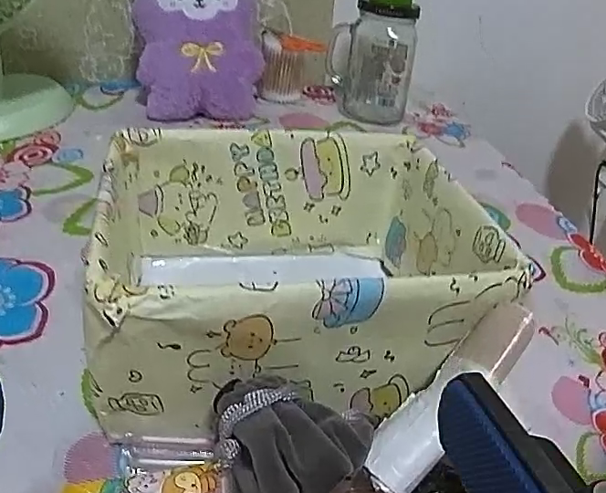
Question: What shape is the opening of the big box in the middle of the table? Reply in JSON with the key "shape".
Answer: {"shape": "rectangular"}

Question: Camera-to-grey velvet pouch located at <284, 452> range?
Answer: 18.5 cm

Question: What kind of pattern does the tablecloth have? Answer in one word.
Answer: Floral

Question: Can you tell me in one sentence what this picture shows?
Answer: An open box covered in cartoon-print paper sits on a tablecloth, with a grey pouch in front of it and a purple plush toy and a glass jar with a handle behind it.

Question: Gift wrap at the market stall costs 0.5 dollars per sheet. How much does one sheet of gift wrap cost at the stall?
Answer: 0.5 dollars

